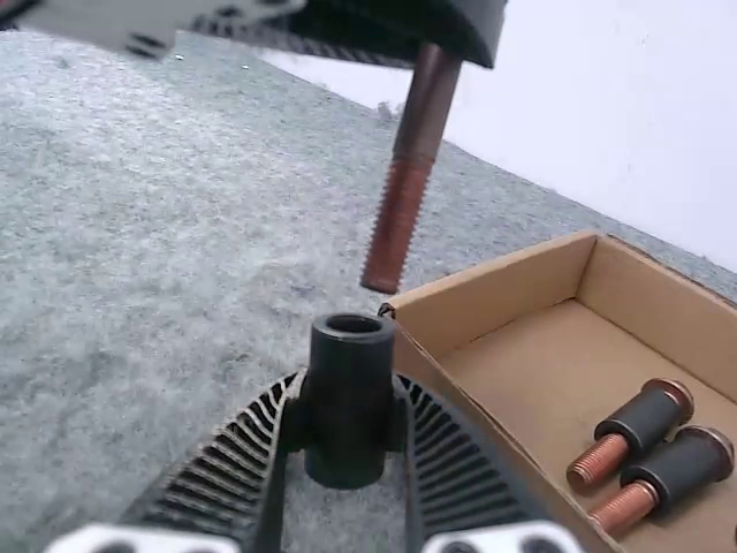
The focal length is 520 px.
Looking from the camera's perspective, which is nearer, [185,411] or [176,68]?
[185,411]

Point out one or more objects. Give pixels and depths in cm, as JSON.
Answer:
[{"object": "sleeve", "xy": [347, 358], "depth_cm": 10.8}]

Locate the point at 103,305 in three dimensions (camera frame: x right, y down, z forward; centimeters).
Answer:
(-10.8, 1.1, 20.3)

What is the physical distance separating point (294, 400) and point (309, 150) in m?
0.313

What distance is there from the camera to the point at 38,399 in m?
0.162

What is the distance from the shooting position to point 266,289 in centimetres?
23.5

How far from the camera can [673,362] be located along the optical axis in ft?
0.847

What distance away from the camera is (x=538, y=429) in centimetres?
20.1

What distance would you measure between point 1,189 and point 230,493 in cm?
24.8

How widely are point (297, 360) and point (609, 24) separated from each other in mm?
343

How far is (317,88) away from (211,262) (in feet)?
1.204

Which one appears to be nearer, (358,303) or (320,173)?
(358,303)

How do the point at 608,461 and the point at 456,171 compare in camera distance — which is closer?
the point at 608,461

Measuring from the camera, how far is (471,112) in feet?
1.534

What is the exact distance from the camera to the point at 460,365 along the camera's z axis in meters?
0.220

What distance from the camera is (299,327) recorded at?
0.717ft

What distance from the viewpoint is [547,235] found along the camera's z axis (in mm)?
362

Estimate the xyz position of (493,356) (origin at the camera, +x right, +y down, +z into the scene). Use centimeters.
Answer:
(5.0, 3.5, 23.1)
